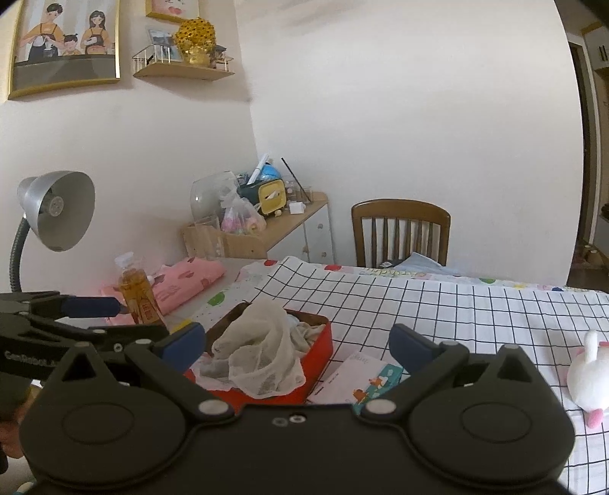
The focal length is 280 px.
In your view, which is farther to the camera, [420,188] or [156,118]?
[420,188]

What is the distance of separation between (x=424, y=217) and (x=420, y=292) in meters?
0.61

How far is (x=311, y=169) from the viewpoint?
4.292ft

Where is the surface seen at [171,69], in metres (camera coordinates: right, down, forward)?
(-0.433, -0.649, 0.733)

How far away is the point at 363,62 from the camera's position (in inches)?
38.69

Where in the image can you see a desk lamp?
[53,213]

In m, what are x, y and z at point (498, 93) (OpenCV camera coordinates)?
(0.823, -0.680, 0.792)

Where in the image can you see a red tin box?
(307, 387)

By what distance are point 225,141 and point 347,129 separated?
546mm

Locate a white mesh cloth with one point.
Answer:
(263, 358)

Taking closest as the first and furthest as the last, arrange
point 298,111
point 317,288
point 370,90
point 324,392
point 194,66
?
point 324,392, point 317,288, point 194,66, point 370,90, point 298,111

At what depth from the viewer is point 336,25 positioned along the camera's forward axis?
93.9cm

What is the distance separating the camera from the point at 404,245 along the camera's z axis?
1210 millimetres

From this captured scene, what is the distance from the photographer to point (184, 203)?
980mm

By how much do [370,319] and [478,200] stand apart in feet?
2.99

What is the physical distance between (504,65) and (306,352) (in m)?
1.30

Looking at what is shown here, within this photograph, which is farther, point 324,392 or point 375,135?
point 375,135

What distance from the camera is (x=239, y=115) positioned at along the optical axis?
3.997ft

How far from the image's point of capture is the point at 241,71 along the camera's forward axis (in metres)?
1.18

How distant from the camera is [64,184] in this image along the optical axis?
33.9 cm
